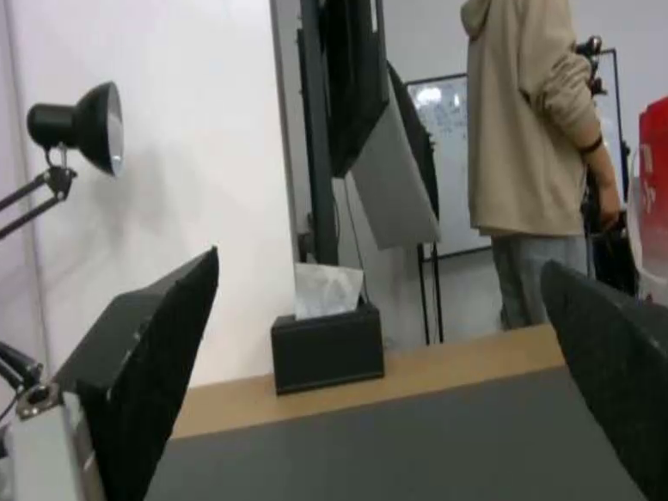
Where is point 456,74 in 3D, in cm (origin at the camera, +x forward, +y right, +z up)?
(307.0, 90.5, 97.1)

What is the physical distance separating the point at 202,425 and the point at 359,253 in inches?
98.76

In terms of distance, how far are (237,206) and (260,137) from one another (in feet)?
0.401

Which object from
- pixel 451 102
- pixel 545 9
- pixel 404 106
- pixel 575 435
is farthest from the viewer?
pixel 451 102

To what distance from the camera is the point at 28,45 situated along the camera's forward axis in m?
0.889

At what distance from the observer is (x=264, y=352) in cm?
90.8

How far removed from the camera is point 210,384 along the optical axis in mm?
891

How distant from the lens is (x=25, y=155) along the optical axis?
2.887 ft

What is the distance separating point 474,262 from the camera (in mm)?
3066

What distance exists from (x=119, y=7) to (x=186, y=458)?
0.740 m

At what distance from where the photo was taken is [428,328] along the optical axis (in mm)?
2951

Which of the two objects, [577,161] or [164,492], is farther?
[577,161]

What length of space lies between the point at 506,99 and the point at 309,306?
36.53 inches

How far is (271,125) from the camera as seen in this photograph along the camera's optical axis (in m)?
0.918

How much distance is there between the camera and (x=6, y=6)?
34.64 inches

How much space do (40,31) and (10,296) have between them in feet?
1.371

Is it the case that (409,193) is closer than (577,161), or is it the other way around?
(577,161)

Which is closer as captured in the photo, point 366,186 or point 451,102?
point 366,186

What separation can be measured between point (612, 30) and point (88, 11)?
12.093ft

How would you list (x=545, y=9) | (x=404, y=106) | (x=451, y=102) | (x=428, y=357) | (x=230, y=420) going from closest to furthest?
(x=230, y=420)
(x=428, y=357)
(x=545, y=9)
(x=404, y=106)
(x=451, y=102)

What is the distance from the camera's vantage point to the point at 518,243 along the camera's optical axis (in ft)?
4.442

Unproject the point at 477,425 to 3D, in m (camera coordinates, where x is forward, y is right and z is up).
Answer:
(0.509, 0.181, -0.166)

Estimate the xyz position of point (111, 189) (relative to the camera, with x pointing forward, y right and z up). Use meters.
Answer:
(0.897, -0.474, 0.097)
